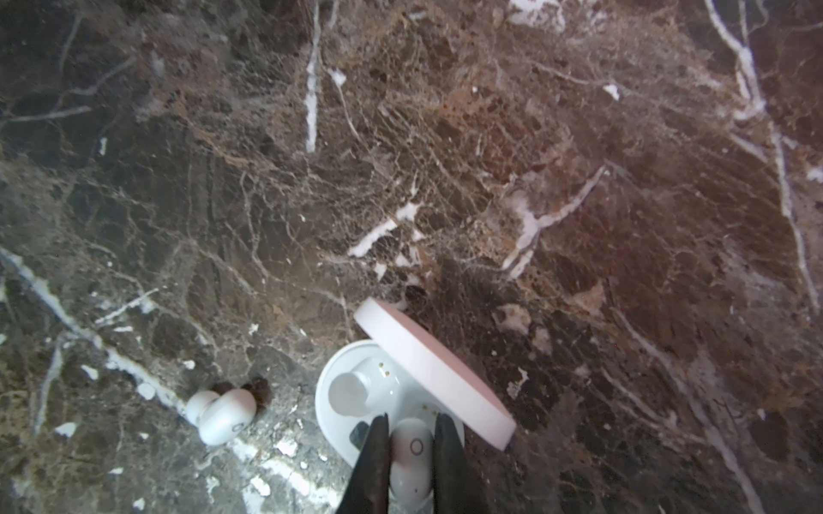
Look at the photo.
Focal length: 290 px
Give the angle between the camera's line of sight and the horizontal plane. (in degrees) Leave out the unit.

78

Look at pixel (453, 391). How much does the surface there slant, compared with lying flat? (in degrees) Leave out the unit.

7

